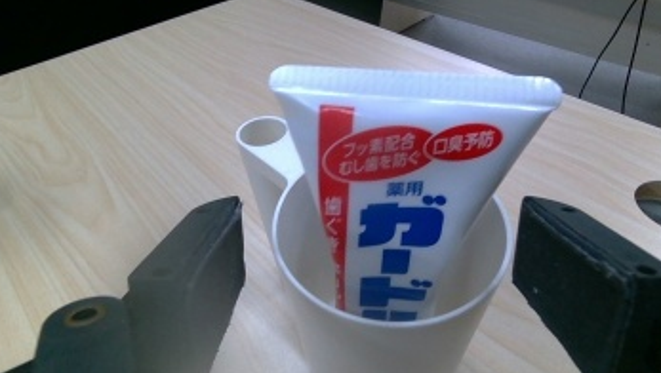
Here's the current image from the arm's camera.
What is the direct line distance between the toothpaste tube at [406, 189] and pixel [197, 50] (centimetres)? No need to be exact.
43 centimetres.
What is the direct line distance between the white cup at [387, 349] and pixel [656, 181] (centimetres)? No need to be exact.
27 centimetres.
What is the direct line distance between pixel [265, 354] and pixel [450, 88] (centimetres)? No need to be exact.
16 centimetres.
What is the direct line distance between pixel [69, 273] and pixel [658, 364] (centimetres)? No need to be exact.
28 centimetres.
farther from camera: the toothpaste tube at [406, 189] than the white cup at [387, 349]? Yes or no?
No.
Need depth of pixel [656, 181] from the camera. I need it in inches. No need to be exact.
11 inches.
